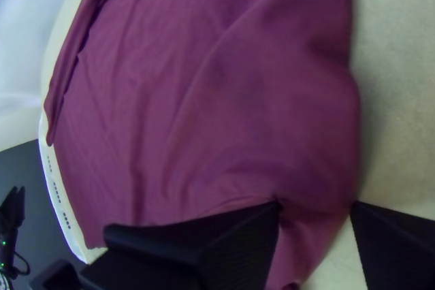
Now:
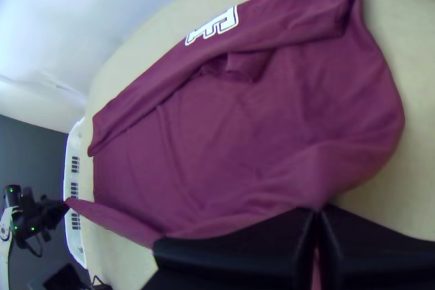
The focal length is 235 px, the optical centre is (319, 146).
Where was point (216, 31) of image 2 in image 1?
out of view
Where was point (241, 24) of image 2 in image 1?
out of view
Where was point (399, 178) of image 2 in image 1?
[361, 18]
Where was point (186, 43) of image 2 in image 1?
out of view
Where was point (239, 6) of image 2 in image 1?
out of view
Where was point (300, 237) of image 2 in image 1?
on the gripper
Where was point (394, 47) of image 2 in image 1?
out of view
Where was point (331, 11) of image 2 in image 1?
out of view
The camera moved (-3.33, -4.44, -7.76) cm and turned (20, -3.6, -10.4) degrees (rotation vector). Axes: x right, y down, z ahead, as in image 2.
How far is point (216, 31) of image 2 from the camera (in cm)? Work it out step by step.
Same point in image 1: out of view, so can't triangulate
Estimated depth: about 26.5 cm
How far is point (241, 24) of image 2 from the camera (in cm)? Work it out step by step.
Same point in image 1: out of view, so can't triangulate
Estimated depth: about 25.6 cm
